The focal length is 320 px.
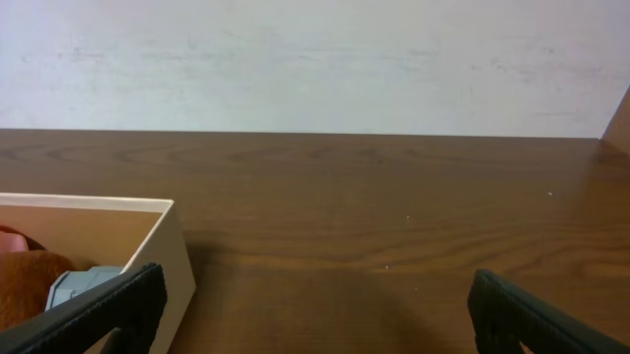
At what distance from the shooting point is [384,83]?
1.856 feet

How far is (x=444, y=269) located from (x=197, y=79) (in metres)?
0.496

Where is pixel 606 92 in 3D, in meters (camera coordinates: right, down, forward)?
(0.529, -0.149, 0.569)

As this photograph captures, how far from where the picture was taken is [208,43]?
1.756ft

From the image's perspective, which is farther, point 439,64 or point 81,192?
point 439,64

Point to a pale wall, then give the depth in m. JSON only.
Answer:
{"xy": [315, 59], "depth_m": 0.547}

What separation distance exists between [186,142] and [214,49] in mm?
168

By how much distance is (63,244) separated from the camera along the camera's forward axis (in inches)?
10.92

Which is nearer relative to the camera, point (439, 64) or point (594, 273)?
point (594, 273)

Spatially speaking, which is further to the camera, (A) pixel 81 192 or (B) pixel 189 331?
(A) pixel 81 192

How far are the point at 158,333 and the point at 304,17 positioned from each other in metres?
0.478

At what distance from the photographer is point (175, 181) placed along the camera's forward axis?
459 millimetres

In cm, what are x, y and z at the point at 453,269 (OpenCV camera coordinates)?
(14.2, 9.5, 32.0)

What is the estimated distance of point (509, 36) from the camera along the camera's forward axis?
526mm

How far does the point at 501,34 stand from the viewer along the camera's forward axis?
0.524 meters

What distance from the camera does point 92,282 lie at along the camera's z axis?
0.209m

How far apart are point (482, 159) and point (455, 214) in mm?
181

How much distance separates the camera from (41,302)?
0.211 m
